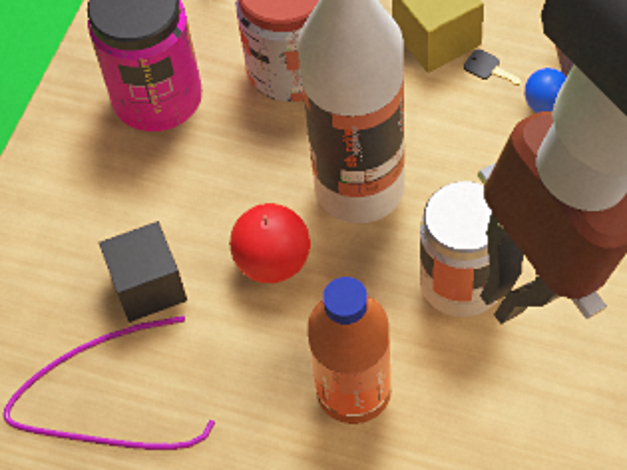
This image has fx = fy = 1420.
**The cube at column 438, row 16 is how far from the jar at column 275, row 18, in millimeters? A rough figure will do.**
147

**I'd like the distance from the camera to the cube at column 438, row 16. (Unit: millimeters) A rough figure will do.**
1203

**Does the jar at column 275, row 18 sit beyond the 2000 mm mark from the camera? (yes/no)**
No

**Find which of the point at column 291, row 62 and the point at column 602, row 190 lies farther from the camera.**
point at column 291, row 62

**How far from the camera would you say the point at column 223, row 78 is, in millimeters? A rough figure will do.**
1255

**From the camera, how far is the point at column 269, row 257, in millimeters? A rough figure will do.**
1102

